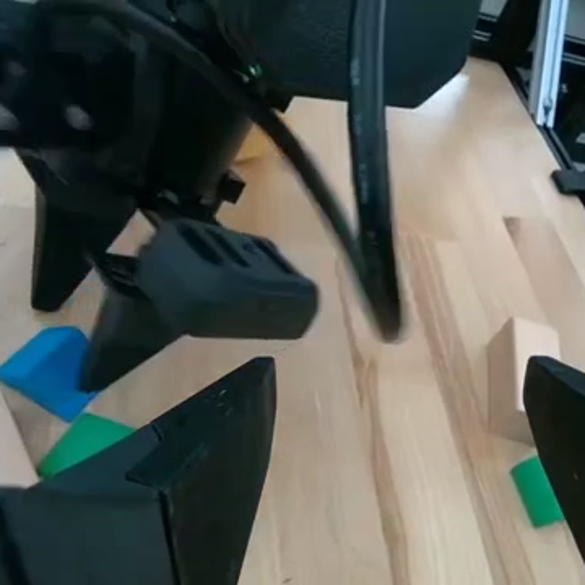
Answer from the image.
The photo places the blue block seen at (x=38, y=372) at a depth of 8.4 inches.
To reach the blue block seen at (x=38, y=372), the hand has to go left.
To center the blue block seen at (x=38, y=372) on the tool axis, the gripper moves 5.4 inches to the left and 1.8 inches down.
